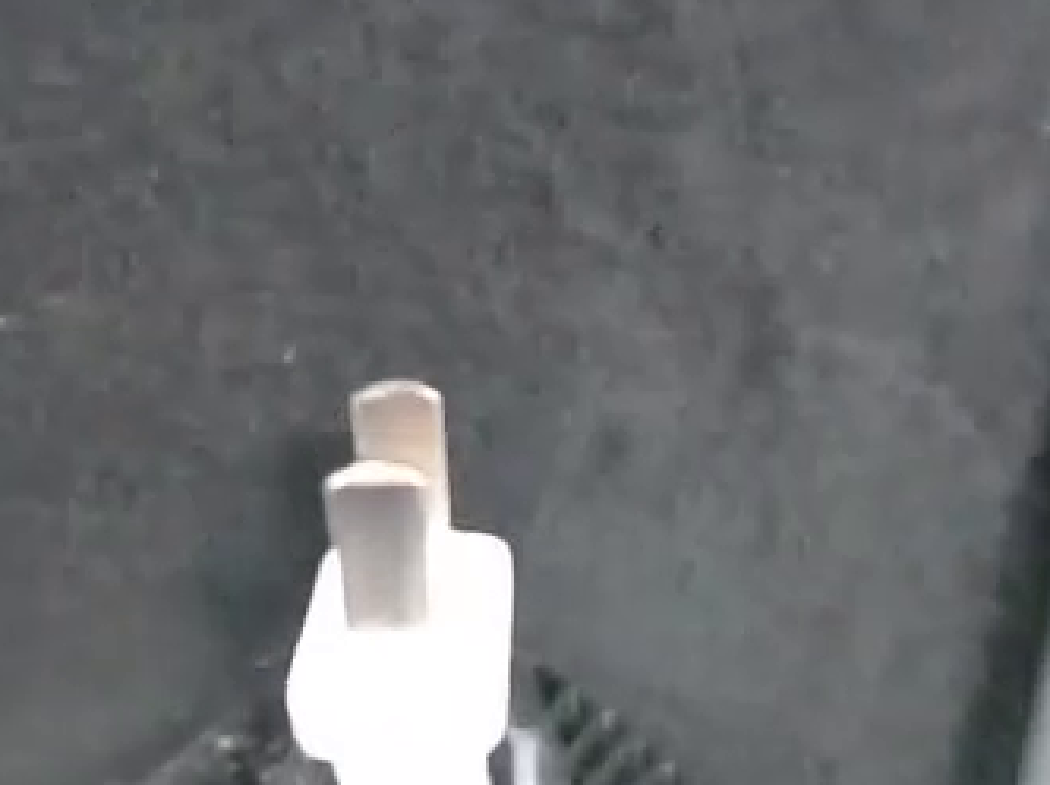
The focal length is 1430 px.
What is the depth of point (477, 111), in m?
0.112
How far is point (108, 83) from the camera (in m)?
0.109
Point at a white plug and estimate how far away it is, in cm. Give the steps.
Pixel: (402, 660)
Endpoints: (288, 702), (508, 705)
Apparent size = sqrt((508 - 288)^2 + (705 - 702)^2) = 220 px
True size: about 1.8 cm
Depth = focal length * true size / apparent size = 1430 * 1.8 / 220 = 11.7 cm
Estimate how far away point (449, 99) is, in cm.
11.1
